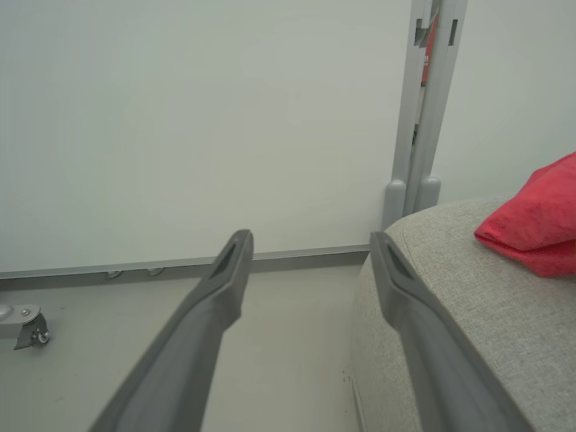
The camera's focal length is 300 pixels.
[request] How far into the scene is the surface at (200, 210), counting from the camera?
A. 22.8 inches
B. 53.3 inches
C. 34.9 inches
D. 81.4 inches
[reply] A. 22.8 inches
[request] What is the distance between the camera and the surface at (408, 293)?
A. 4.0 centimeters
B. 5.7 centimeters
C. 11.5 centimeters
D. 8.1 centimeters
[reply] D. 8.1 centimeters
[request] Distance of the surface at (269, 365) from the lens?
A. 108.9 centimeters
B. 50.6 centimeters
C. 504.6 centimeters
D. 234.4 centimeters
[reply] B. 50.6 centimeters
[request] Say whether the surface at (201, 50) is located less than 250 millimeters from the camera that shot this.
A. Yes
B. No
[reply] B. No
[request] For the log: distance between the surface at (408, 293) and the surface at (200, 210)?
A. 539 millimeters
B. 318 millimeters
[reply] A. 539 millimeters
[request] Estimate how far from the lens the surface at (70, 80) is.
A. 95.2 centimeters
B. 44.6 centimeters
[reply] B. 44.6 centimeters
